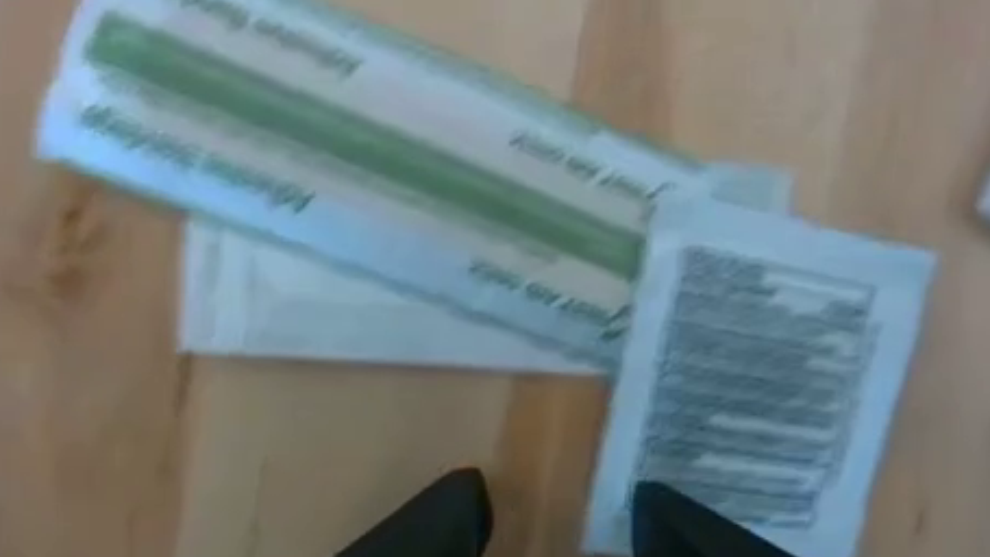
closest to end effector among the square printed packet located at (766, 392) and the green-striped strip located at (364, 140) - The square printed packet.
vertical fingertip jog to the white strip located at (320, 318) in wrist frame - 3cm up.
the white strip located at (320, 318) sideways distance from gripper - 3cm left.
